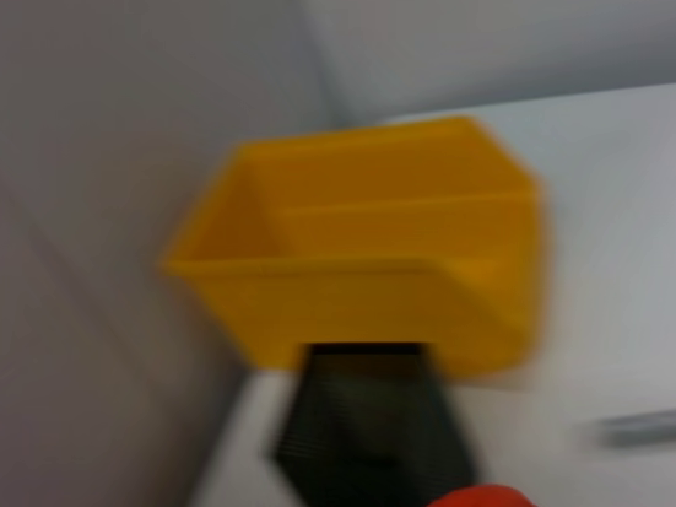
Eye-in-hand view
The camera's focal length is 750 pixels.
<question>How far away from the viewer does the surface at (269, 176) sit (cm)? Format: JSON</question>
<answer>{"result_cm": 55.9}</answer>
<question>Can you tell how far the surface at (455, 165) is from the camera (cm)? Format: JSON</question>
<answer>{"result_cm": 51.4}</answer>
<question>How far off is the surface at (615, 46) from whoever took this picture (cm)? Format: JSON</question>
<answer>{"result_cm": 72.4}</answer>
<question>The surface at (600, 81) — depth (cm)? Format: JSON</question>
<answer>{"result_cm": 74.8}</answer>
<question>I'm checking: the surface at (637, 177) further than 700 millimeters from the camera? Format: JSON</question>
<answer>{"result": false}</answer>
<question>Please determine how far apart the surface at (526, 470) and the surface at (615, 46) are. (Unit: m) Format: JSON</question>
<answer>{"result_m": 0.477}</answer>
